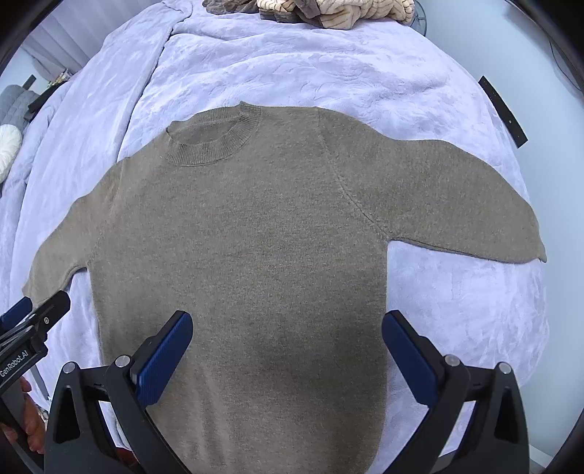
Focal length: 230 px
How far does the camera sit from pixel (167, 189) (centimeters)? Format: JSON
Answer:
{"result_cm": 26.8}
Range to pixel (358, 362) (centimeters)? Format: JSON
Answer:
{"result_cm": 20.3}
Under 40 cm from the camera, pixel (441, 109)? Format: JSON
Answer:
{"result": true}
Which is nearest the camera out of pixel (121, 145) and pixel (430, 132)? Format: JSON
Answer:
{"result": "pixel (430, 132)"}
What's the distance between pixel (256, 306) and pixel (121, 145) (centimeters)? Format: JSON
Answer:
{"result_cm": 38.4}
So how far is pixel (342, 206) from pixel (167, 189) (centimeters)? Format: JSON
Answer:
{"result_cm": 23.0}
